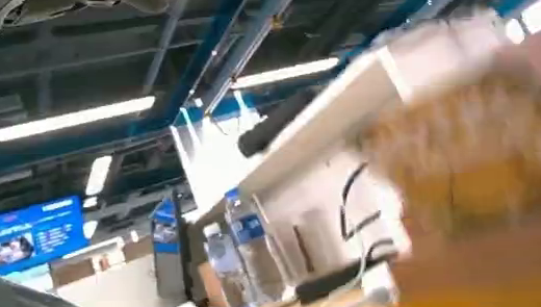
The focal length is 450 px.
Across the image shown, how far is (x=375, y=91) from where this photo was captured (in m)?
0.58

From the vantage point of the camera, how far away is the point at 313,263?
3.203 feet

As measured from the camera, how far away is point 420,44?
506mm

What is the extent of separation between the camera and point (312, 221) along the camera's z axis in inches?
37.46
